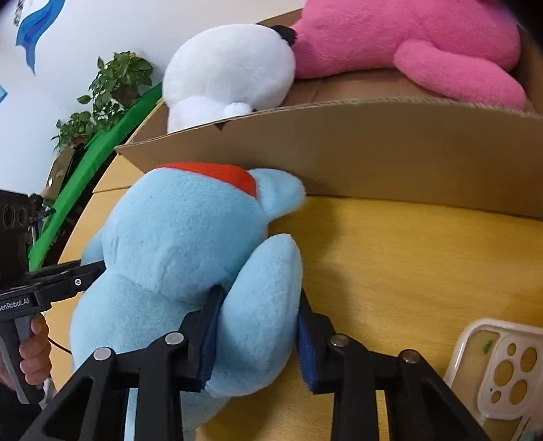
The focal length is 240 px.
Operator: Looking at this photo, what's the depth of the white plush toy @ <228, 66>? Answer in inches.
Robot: 7.4 inches
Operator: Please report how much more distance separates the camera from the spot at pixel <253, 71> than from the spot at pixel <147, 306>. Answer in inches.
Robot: 4.0 inches
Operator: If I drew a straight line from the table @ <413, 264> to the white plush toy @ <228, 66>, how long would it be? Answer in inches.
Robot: 8.6 inches
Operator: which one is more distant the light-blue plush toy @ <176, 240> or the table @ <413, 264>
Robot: the table
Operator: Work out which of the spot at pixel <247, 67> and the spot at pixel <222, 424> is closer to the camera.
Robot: the spot at pixel <222, 424>
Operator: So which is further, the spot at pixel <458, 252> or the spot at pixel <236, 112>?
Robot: the spot at pixel <236, 112>
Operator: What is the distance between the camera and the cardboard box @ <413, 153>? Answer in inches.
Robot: 4.2 inches
